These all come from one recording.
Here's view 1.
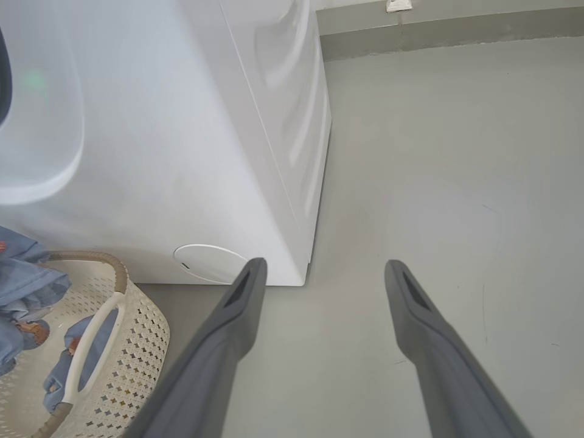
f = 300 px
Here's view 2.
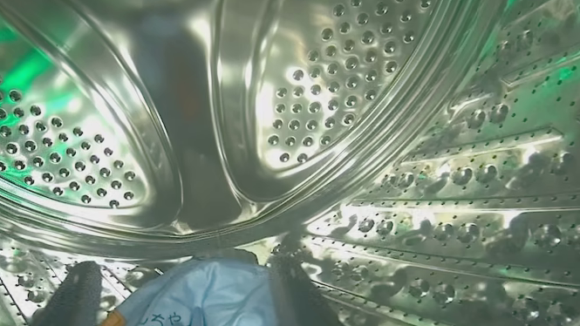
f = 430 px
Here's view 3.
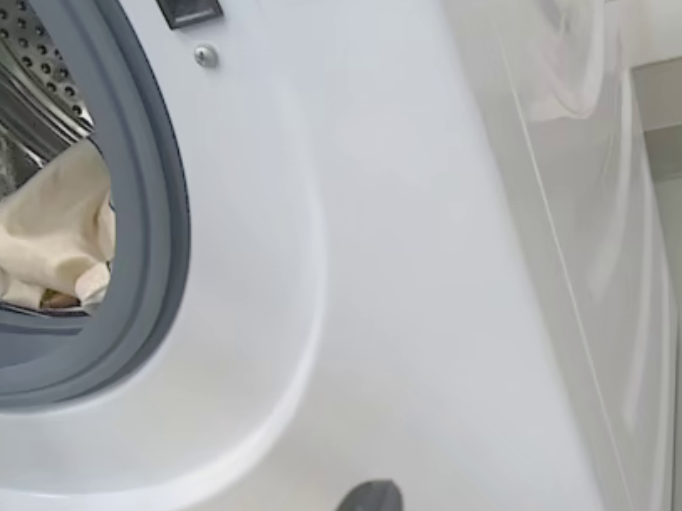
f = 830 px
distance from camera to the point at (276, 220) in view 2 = 41.3 cm
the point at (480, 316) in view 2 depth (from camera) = 27.1 cm
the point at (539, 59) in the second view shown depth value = 31.3 cm
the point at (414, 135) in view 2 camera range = 38.5 cm
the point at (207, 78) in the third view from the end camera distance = 19.2 cm
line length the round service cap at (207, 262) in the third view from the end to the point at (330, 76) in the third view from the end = 64.2 cm
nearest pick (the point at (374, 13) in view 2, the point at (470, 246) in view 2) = the point at (470, 246) in view 2
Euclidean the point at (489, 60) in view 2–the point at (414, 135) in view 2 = 7.5 cm
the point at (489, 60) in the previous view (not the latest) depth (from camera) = 34.5 cm
